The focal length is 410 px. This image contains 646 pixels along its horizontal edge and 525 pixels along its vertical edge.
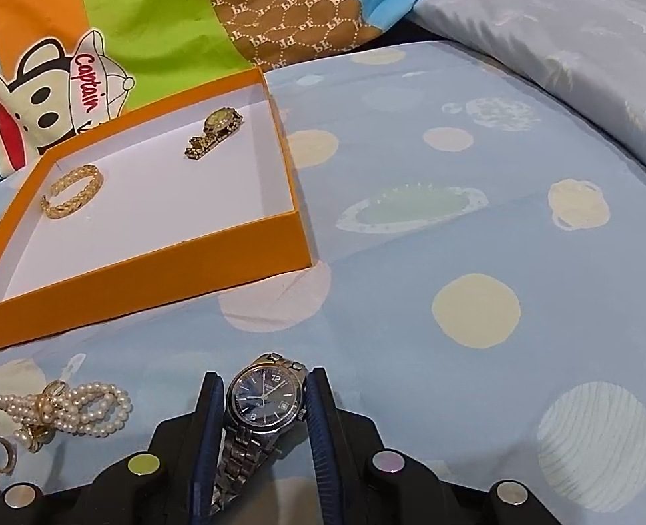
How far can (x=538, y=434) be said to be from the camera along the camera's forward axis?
11.5 cm

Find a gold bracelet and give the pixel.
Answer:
[72,189]

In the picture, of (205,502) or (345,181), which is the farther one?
(345,181)

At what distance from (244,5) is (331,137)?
28.7 centimetres

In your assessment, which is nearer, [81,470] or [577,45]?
[81,470]

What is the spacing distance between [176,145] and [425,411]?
268mm

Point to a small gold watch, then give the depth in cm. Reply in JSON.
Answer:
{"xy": [215, 133], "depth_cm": 28.7}

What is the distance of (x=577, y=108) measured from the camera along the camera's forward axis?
23.0cm

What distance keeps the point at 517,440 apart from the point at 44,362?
8.46 inches

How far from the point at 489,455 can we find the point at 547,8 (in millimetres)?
396

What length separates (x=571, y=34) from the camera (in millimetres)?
257

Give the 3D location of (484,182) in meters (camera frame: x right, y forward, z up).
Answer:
(0.086, 0.204, 0.042)

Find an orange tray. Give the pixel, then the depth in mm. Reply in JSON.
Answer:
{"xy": [142, 276], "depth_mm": 172}

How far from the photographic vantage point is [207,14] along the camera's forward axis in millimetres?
411

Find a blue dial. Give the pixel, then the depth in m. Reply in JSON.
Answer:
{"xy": [266, 396], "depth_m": 0.118}

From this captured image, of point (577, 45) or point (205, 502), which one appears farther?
point (577, 45)

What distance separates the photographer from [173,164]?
281mm

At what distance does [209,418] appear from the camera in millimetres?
94

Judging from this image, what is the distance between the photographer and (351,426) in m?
0.095

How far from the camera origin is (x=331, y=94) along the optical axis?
12.13 inches

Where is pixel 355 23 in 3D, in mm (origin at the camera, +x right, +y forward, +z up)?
(41, 375, 246)
